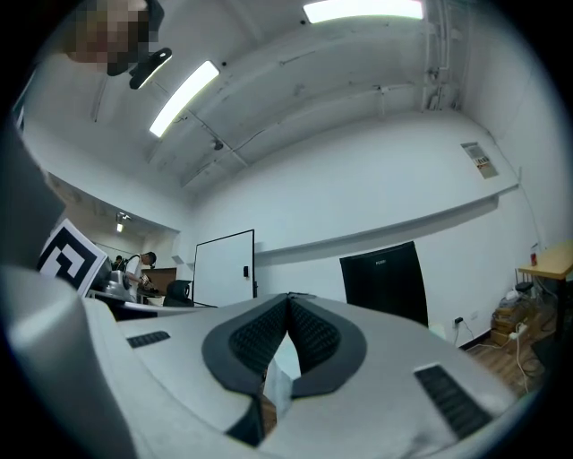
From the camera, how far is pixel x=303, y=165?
66.1in.
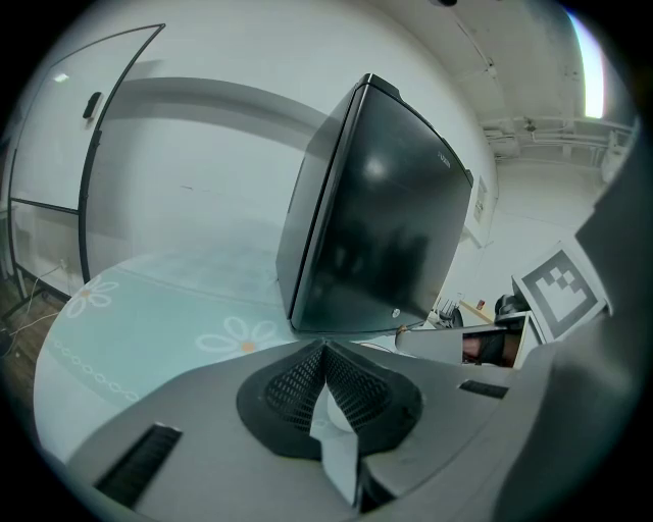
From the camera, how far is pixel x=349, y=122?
6.9in.
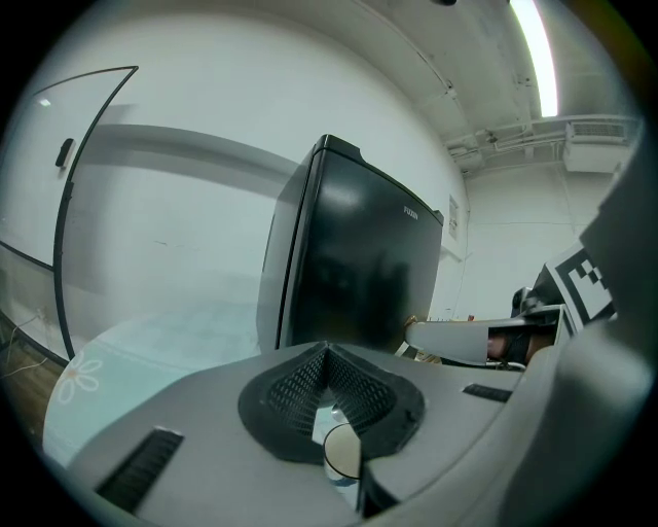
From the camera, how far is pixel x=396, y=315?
11.5in.
